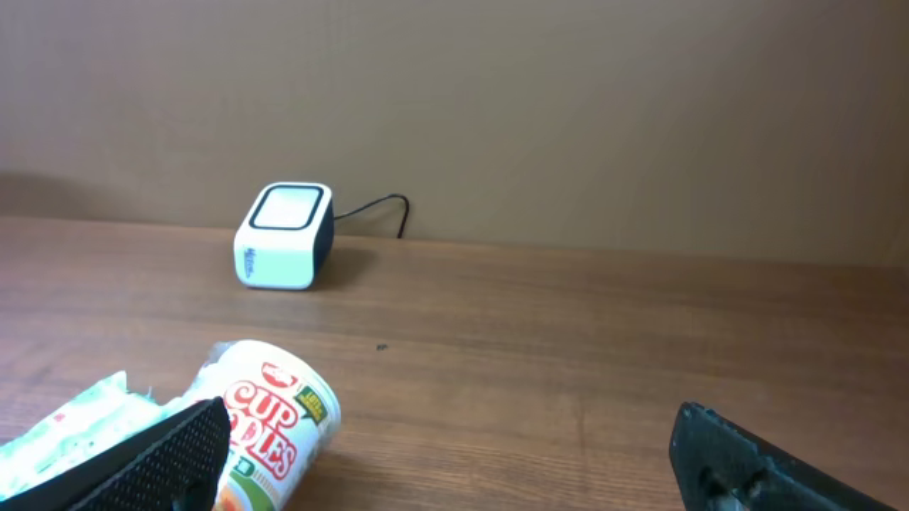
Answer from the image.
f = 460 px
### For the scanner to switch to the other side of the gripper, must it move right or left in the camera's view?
Right

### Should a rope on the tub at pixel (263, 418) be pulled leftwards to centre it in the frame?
No

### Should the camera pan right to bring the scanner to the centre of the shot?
No

